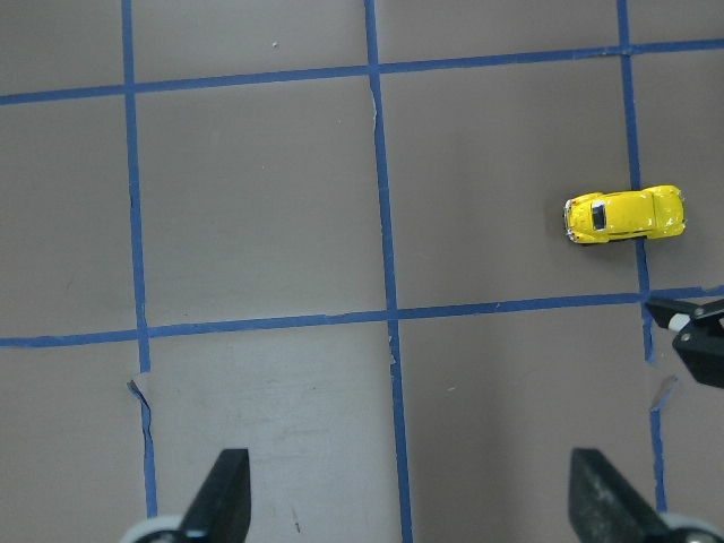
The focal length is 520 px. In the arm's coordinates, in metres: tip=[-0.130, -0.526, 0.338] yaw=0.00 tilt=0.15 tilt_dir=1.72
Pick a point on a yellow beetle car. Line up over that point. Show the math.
Yellow beetle car: pixel (649, 214)
Spot straight below the gripper: (386, 347)
Offset right in the image ≈ 0.236 m
Offset up in the image ≈ 0.121 m
Image right, in the arm's axes = (cos(yaw), sin(yaw)) = (cos(0.00), sin(0.00)) = (1.000, 0.000)
Image up, in the arm's axes = (-sin(yaw), cos(yaw)) = (0.000, 1.000)
Move = offset right × image right + offset up × image up = 0.236 × (1.000, 0.000) + 0.121 × (0.000, 1.000) = (0.236, 0.121) m
Goal = tip + move = (-0.130, -0.526) + (0.236, 0.121) = (0.106, -0.405) m
Length of the move = √(0.236² + 0.121²) = 0.265 m
Lined up before moving (within 0.02 m)? 0.265 ≥ 0.02, so no
